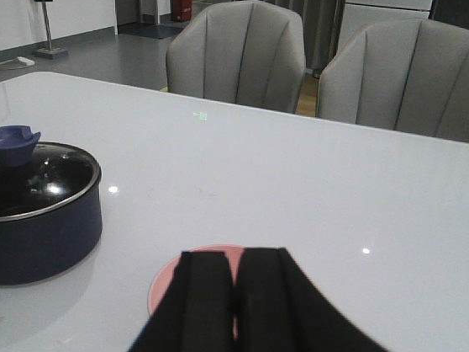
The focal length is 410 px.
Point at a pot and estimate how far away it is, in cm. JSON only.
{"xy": [29, 216], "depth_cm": 39.8}
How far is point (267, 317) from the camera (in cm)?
8.4
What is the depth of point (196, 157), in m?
0.723
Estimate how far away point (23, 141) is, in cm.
44.8
